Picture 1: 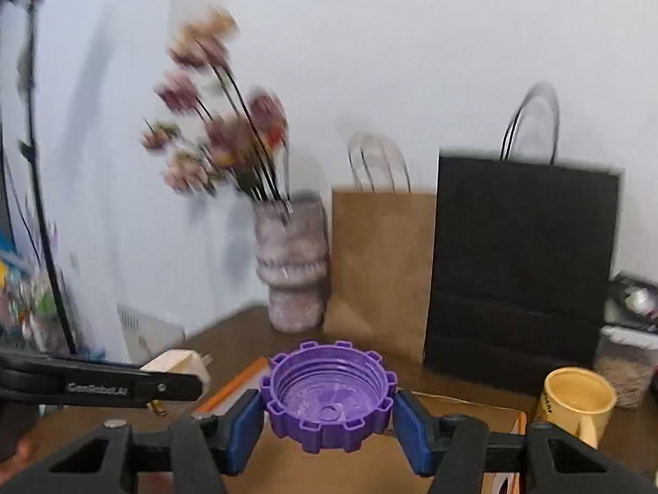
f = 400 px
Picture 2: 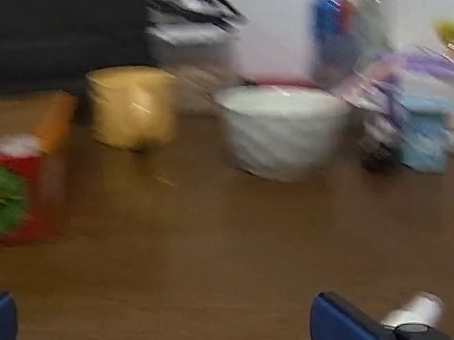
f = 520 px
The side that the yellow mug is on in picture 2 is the left.
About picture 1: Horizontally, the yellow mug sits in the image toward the right.
